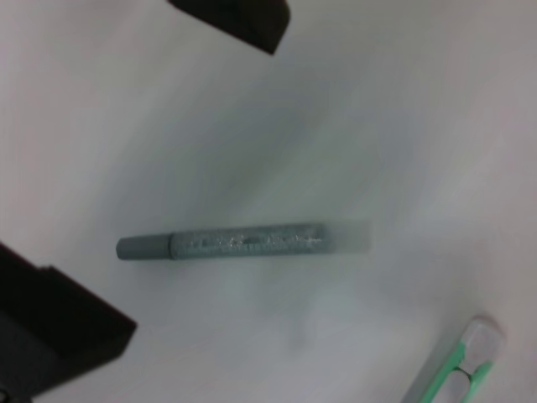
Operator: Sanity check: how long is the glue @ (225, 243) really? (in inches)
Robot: The true length of the glue @ (225, 243), not its pixel size, is 5.2 inches.
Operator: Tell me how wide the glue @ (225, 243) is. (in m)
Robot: For the glue @ (225, 243), the width is 0.014 metres.
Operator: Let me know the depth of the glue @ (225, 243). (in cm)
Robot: From the viewpoint of this photo, the glue @ (225, 243) is 24.5 centimetres away.
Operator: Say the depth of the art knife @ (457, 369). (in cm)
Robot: Seen from the camera, the art knife @ (457, 369) lies at a depth of 20.7 centimetres.
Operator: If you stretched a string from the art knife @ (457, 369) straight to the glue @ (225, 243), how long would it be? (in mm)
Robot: The real-world distance between the art knife @ (457, 369) and the glue @ (225, 243) is approximately 115 millimetres.
